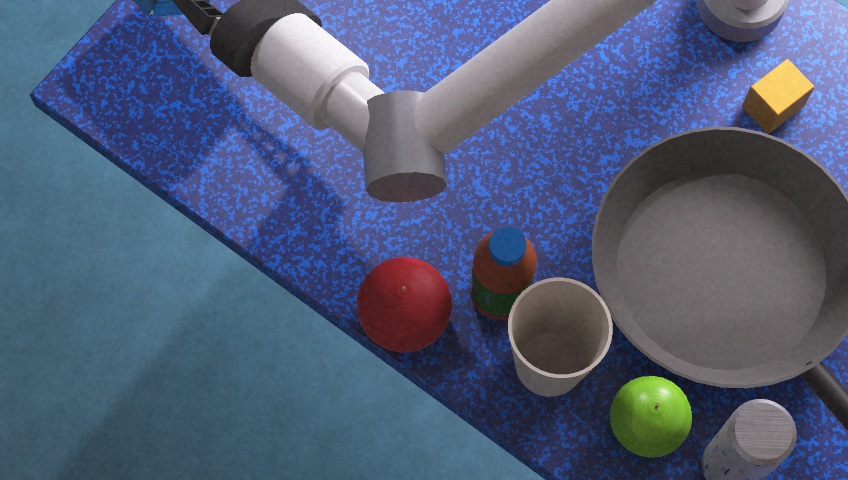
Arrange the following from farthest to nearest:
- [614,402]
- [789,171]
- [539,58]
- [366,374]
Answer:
[366,374] > [789,171] > [614,402] > [539,58]

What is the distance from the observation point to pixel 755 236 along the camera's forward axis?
145.0cm

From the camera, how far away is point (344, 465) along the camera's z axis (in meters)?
2.02

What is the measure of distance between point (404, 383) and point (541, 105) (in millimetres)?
652

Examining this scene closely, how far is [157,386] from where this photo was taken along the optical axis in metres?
2.05

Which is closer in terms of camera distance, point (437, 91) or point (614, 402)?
point (437, 91)

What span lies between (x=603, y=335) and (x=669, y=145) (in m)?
0.21

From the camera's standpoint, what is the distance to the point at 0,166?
84.73 inches

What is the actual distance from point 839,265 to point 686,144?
17.1cm

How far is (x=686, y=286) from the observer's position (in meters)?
1.43

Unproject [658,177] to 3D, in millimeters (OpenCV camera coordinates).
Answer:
(211, -56, 1458)

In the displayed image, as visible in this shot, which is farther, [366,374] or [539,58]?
[366,374]

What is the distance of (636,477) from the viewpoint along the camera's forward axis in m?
1.38

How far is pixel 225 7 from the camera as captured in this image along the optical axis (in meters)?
1.53

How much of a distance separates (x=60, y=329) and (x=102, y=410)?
0.12 m

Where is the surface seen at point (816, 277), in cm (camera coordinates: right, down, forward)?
(34.8, 3.3, 143.7)

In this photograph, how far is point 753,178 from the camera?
146.8 cm
